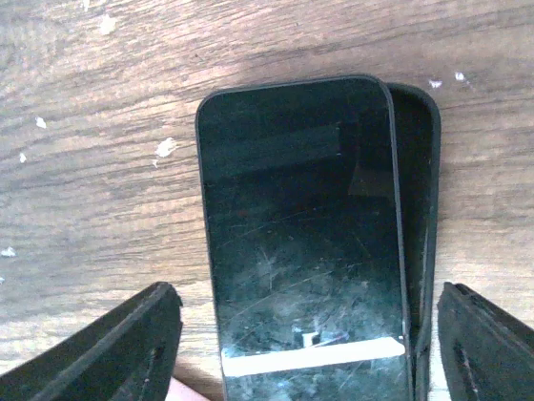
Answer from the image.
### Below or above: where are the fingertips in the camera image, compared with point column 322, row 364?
above

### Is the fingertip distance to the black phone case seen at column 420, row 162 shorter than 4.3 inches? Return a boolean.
true

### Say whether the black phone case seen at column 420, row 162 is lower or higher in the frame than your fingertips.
higher

